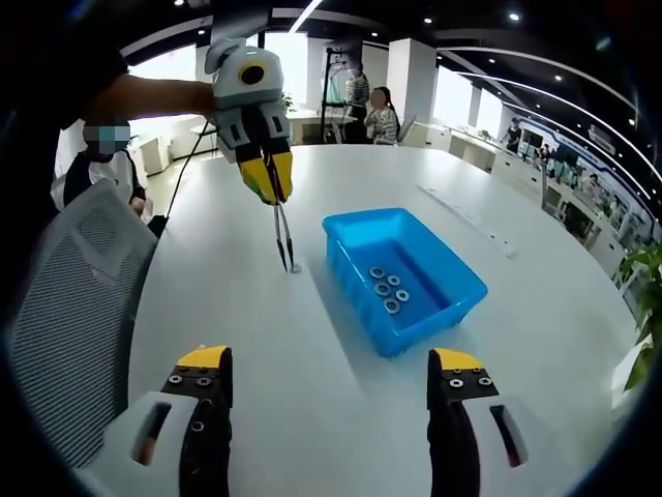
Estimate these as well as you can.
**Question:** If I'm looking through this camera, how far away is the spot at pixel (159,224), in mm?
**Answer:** 676 millimeters.

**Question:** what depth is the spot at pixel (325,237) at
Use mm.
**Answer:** 316 millimeters.

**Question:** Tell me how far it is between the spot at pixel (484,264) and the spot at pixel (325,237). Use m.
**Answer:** 0.257 meters.

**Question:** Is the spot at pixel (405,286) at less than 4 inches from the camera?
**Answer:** Nope.

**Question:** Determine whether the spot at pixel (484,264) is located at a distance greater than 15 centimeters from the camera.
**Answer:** Yep.

